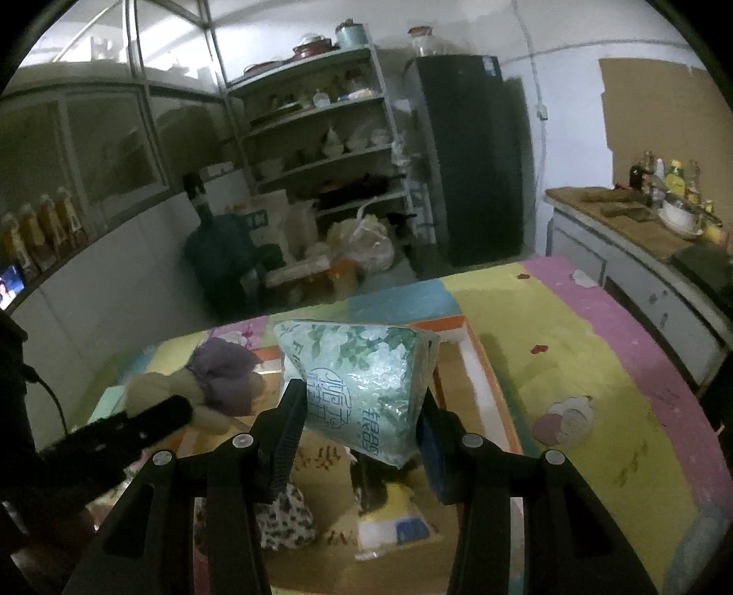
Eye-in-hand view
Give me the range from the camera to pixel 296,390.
107 millimetres
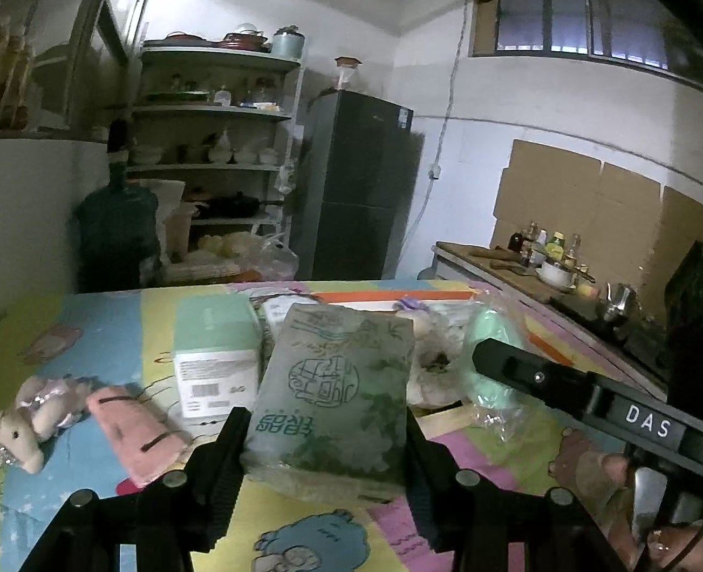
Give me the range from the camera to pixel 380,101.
1825 millimetres
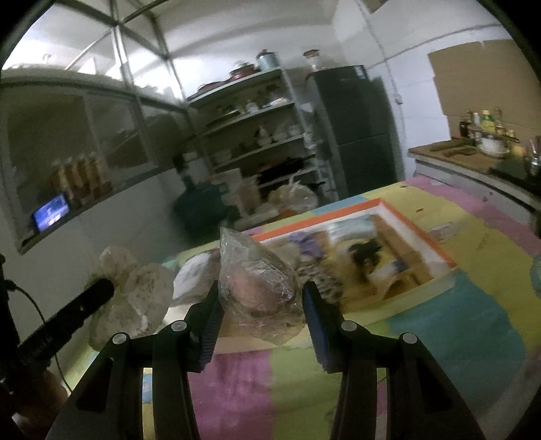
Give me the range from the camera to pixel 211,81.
1845 millimetres
